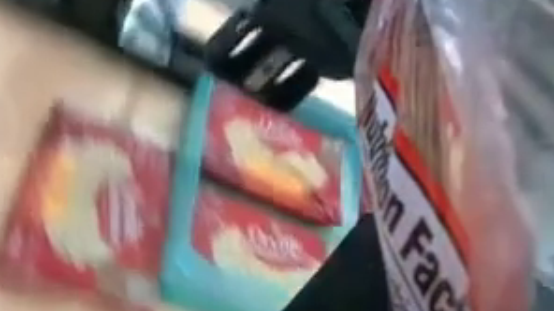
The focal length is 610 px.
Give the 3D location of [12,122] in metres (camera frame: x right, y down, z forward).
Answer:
(-0.195, -0.025, 0.468)

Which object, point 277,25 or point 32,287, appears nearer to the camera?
point 277,25

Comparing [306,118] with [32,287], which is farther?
[306,118]

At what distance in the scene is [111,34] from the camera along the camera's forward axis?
575mm

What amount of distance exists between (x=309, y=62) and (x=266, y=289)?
9.78 inches

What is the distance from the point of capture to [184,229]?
1.564 ft

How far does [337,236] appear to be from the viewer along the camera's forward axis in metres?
0.579

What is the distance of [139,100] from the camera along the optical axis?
56.5cm

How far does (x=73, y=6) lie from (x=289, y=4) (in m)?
0.353

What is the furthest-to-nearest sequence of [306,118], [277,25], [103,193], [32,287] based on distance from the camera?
1. [306,118]
2. [103,193]
3. [32,287]
4. [277,25]

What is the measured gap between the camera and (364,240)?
90mm

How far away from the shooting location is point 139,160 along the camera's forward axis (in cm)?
50.1

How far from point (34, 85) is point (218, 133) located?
0.154 meters

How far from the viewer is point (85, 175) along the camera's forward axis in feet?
1.506

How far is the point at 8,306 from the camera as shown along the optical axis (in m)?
0.380

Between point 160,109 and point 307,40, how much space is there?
1.061 feet

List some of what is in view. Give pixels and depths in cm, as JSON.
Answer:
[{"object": "basket", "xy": [189, 223], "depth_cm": 48.2}]

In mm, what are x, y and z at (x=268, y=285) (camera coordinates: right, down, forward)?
(-5, 103, 490)
